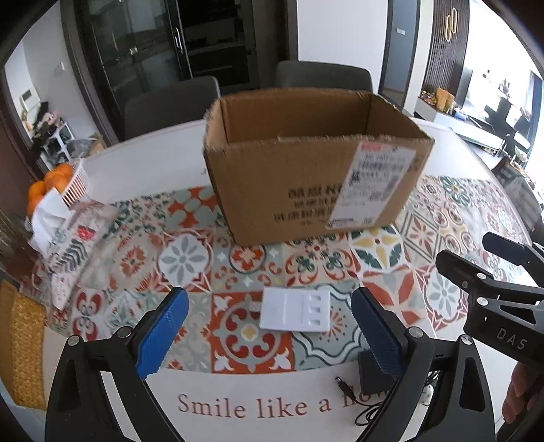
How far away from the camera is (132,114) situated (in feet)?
1.71

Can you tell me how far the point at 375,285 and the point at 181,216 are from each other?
1.000 feet

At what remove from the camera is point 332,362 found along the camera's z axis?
19.0 centimetres

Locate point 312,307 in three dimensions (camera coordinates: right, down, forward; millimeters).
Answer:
(47, 83, 214)

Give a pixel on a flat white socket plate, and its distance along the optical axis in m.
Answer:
(295,308), 0.214 m

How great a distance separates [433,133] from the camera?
1.521ft

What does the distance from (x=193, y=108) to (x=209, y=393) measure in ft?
2.24

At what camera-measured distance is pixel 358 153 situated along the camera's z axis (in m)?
0.17

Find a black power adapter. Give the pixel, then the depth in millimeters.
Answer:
(369, 374), 156 millimeters

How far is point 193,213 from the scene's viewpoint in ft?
1.05

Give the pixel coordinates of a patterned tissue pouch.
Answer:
(71,238)

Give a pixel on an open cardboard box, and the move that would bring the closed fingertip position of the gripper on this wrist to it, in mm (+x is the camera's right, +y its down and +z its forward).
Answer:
[306,163], offset (32, -93, 41)

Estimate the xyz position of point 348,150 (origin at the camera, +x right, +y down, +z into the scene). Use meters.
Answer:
(0.068, -0.070, 0.162)

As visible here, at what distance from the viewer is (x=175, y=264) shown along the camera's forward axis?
0.27 metres

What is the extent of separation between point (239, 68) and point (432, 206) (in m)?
3.22

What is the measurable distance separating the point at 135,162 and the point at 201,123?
0.687ft

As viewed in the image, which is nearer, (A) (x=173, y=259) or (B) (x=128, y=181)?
(A) (x=173, y=259)

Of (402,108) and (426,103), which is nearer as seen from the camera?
(426,103)

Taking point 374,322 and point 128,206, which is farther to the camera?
point 128,206

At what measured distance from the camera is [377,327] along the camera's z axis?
3.02 inches

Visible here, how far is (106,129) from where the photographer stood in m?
1.16
